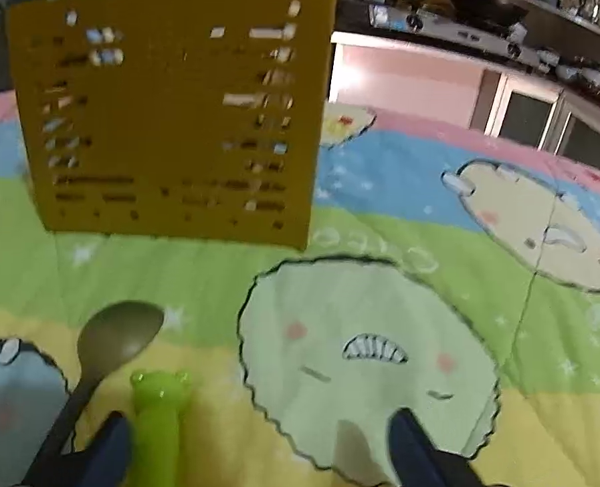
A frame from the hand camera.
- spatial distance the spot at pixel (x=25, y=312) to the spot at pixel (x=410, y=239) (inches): 7.9
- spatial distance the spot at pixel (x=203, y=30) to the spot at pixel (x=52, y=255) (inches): 5.3
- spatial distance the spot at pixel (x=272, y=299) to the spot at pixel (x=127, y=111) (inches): 4.3
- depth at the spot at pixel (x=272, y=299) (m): 0.176
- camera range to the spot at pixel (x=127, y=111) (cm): 17.0
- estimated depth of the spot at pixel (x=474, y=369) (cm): 16.0
